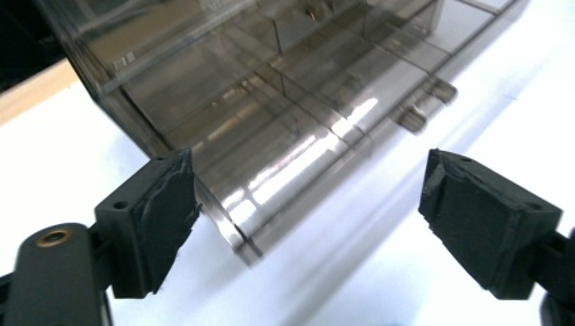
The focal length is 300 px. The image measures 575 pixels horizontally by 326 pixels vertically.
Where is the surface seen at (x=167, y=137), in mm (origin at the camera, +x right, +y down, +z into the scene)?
(-55, -12, 134)

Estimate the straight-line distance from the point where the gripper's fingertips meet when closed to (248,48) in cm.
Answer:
6.5

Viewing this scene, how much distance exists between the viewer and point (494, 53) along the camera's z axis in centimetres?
22.5

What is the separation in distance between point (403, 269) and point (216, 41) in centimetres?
14.2

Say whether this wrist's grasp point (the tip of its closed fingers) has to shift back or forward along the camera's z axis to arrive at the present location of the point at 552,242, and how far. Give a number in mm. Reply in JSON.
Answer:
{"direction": "back", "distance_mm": 46}

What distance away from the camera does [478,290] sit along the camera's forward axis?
14.3 centimetres

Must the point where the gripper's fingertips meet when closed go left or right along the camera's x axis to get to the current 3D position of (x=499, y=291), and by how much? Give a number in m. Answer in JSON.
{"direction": "right", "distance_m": 0.041}

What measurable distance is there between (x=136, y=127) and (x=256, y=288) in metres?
0.102

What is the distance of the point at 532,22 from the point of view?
0.238 m

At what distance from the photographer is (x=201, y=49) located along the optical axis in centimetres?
11.9

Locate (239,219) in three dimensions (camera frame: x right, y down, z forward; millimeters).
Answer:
(-30, 34, 181)

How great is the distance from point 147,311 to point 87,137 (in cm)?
15.5

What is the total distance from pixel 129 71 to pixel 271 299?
125 mm

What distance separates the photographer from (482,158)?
180mm

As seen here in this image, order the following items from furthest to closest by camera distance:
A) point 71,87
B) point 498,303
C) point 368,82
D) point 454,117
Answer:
point 71,87, point 368,82, point 454,117, point 498,303

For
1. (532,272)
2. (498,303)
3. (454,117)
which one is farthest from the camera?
(454,117)

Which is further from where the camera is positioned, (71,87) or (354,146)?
(71,87)

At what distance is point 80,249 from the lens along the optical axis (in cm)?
6.0

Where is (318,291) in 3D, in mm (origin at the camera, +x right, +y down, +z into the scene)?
(16, 67, 153)

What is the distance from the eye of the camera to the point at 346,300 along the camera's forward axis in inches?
5.87

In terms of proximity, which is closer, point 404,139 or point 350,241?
point 350,241

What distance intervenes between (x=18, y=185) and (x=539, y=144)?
362 mm

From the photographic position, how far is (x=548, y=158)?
174 mm

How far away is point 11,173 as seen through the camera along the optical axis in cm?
22.8

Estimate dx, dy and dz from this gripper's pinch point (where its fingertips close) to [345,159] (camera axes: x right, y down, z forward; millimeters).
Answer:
(28, -4, 82)

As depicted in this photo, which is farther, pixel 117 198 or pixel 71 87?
pixel 71 87

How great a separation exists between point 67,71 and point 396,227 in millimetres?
372
